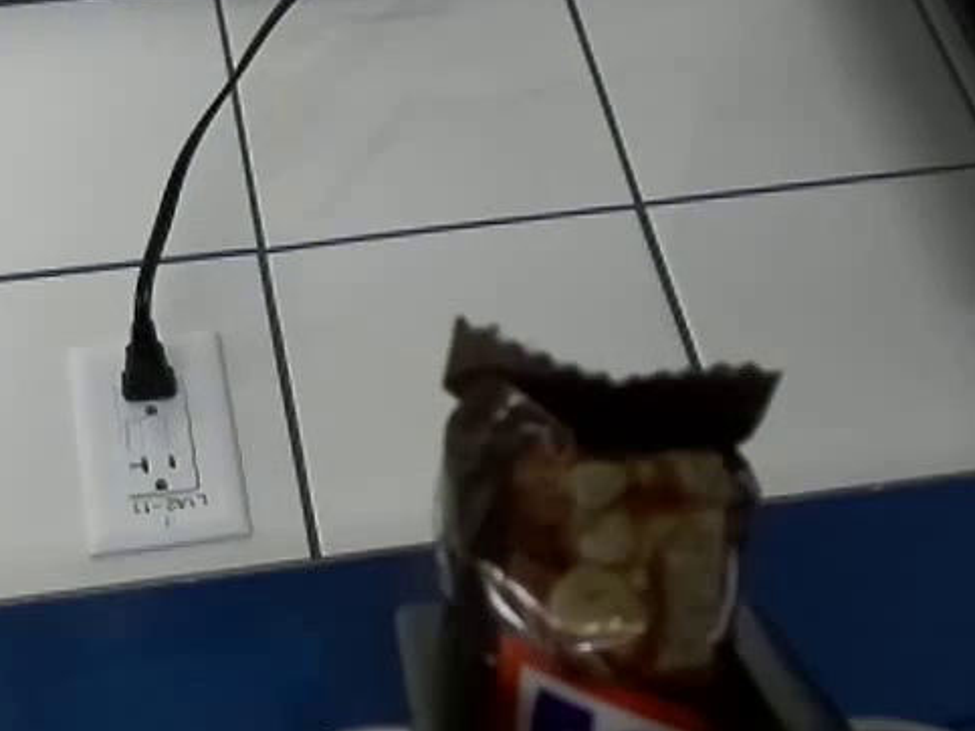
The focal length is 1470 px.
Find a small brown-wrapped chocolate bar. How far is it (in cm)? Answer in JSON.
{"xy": [594, 479], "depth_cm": 14.4}
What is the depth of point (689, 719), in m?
0.147
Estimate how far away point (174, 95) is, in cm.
82.4
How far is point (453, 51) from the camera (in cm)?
84.6
